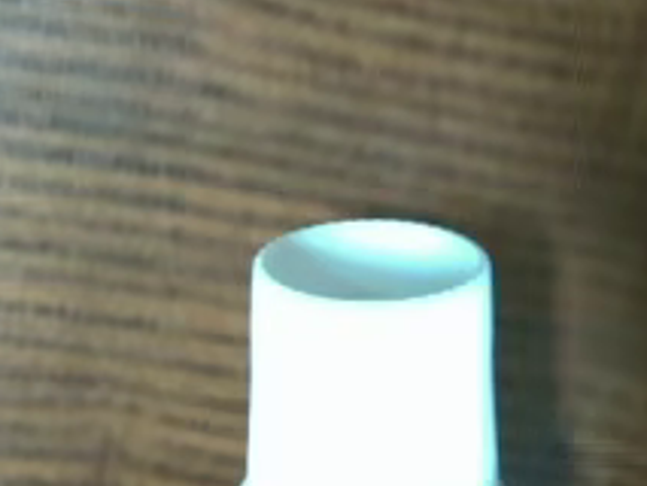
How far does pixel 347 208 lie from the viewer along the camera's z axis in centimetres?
8.1

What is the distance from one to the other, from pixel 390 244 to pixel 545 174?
1.9 cm

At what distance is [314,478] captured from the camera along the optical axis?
0.06 m

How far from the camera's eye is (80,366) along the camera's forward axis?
8.5 cm

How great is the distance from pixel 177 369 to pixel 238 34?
0.094 feet

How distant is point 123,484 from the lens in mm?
89

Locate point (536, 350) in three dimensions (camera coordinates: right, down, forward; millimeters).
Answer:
(19, 10, 86)

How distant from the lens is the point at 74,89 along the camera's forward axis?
0.08 metres

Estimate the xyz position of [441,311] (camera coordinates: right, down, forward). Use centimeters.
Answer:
(0.8, 0.4, 6.2)

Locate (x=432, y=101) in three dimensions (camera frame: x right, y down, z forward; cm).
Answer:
(0.9, -1.1, 7.9)

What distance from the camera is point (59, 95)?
78mm

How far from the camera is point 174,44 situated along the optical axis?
0.253ft

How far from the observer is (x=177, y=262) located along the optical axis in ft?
0.27

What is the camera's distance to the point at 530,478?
3.54 inches

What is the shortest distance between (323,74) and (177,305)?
0.89 inches

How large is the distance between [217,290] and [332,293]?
0.074 feet

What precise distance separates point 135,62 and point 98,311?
0.02 m

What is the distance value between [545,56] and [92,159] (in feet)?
0.12

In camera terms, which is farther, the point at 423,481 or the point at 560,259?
the point at 560,259

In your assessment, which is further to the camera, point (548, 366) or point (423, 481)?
point (548, 366)
